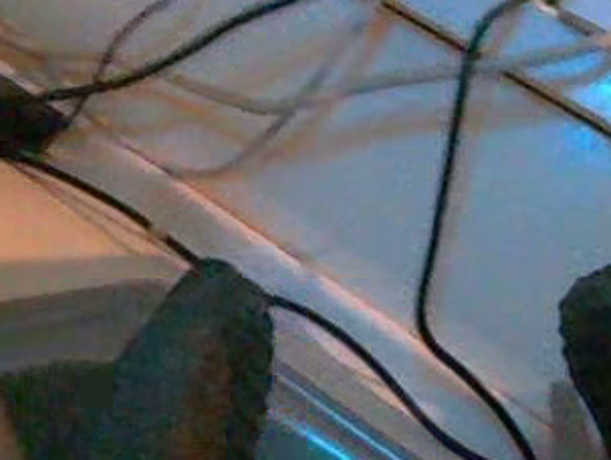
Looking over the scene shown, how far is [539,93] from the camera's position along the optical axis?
45.7 cm

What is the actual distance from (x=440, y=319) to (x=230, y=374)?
1.355 ft

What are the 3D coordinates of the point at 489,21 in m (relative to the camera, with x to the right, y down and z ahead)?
(0.090, -0.103, 0.397)

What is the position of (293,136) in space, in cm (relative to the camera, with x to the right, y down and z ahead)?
(-0.7, -5.8, 50.9)

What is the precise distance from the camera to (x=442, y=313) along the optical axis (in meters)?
0.482

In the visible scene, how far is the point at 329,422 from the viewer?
1.387ft

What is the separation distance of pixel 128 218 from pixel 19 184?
0.224ft

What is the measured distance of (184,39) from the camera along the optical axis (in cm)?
52.2

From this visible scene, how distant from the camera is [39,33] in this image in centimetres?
56.6

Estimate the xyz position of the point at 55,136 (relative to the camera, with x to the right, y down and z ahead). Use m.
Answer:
(-0.164, -0.062, 0.552)

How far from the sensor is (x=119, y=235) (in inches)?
20.16

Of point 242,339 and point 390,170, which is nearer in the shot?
point 242,339

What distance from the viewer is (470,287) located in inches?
18.66

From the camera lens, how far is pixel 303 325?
50.4cm

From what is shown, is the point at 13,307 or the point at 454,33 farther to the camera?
the point at 454,33

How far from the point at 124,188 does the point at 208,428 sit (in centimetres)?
48.9

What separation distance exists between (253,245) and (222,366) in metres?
0.443

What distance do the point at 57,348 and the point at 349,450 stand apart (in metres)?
0.152

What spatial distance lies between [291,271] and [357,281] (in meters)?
0.043

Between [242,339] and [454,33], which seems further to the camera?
[454,33]

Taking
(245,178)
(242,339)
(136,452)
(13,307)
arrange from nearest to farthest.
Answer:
(136,452), (242,339), (13,307), (245,178)

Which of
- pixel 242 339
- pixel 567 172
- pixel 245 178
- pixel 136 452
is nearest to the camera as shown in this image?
pixel 136 452

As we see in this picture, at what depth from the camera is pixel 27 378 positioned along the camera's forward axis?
13.24 inches
